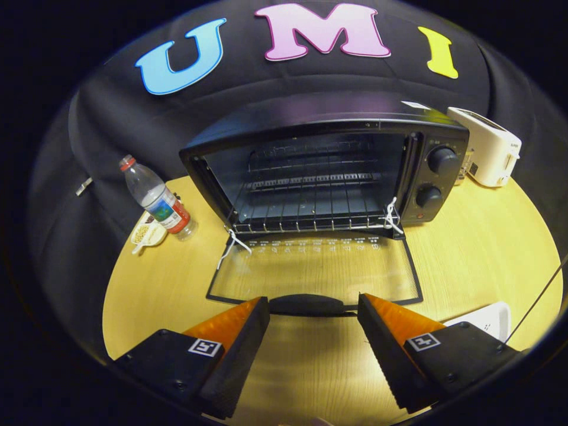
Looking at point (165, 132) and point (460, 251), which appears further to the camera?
point (165, 132)

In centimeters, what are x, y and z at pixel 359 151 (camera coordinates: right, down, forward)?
(16.4, -16.1, 38.3)

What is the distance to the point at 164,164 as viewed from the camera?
1.944 ft

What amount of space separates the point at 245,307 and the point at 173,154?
0.661 m

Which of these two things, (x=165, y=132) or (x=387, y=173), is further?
(x=165, y=132)

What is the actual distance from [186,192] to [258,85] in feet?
1.325

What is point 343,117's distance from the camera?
0.524 feet

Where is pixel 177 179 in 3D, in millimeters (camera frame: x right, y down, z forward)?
(-383, -134, 588)

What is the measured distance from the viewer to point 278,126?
0.171m

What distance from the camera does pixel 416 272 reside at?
0.678ft

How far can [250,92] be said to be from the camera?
1.404 ft

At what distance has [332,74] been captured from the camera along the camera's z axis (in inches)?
14.76

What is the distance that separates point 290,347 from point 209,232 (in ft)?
0.927

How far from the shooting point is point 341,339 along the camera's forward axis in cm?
17.6

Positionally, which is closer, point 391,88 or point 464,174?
point 464,174

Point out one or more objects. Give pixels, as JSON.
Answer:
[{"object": "thin cable", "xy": [551, 280]}, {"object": "white power strip", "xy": [484, 319]}, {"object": "clear plastic water bottle", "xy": [156, 198]}, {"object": "wire rack", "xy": [313, 204]}, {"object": "white toaster", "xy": [490, 148]}, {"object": "black toaster oven", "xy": [336, 165]}]

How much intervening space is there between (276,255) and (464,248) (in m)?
0.315

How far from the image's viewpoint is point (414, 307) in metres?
0.173
